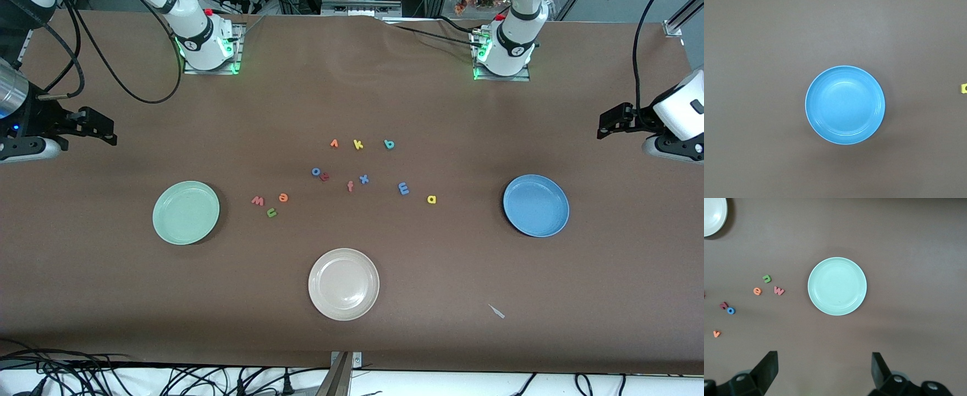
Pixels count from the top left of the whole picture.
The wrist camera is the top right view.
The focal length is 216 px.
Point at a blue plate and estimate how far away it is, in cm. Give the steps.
Position in the image: (846, 104)
Opposite edges: (804, 105), (885, 105)
Size in pixels = 885 - 804 = 81 px
True size: about 19.8 cm
Depth = focal length * true size / size in pixels = 216 * 19.8 / 81 = 52.8 cm
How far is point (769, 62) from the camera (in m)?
0.528
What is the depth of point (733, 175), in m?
0.598
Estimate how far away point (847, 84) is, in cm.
53.5
